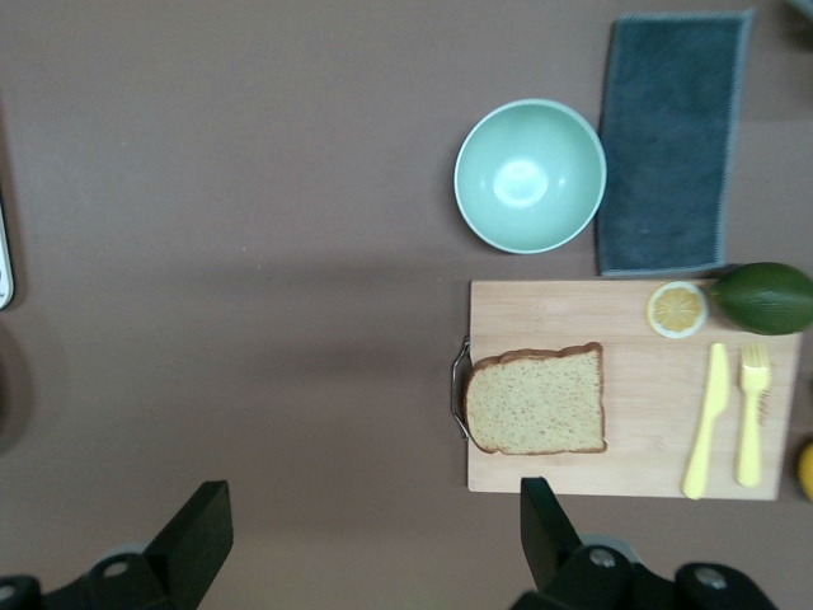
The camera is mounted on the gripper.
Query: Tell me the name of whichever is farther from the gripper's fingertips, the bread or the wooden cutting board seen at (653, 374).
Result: wooden cutting board
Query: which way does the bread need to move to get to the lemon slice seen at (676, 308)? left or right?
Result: right
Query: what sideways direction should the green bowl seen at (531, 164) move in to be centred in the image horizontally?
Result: left
